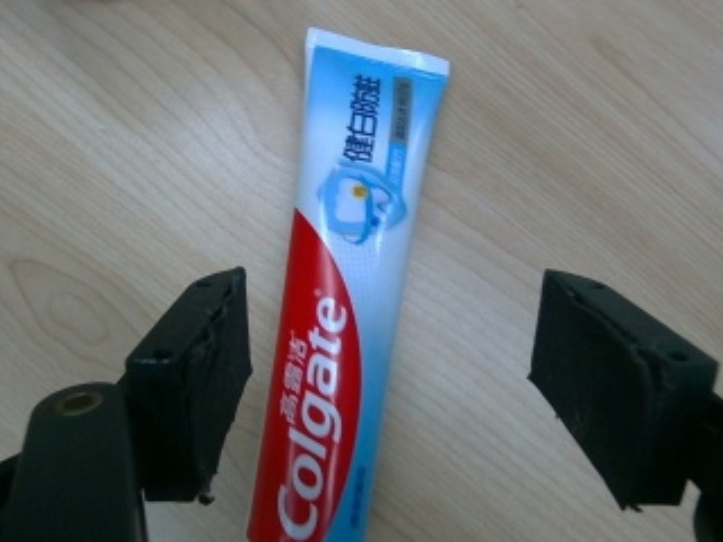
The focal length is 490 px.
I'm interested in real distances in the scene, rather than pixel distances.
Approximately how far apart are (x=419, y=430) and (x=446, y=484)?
0.074 ft

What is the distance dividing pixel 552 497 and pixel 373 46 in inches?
7.49

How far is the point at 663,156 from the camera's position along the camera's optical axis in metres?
0.213

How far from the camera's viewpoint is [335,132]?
0.180 m

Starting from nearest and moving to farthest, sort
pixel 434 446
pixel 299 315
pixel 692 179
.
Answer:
pixel 299 315 → pixel 434 446 → pixel 692 179

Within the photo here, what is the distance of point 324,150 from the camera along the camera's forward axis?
17.7cm

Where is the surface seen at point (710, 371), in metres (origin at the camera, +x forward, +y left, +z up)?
(0.066, -0.046, -0.013)

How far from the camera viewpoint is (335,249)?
0.169 meters

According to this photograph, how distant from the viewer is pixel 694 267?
0.207 meters

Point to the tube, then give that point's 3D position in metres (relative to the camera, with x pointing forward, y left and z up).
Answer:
[340, 328], at (0.165, 0.007, -0.019)

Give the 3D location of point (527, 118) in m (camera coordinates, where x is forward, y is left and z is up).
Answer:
(0.209, -0.070, 0.064)

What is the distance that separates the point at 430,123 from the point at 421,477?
0.136 meters

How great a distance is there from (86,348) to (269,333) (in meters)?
0.066

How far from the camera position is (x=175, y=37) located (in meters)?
0.197

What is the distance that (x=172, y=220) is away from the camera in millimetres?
185

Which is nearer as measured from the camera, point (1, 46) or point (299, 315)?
point (299, 315)

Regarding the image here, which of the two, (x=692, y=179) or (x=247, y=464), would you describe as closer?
(x=247, y=464)

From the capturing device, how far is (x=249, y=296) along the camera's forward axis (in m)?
0.185
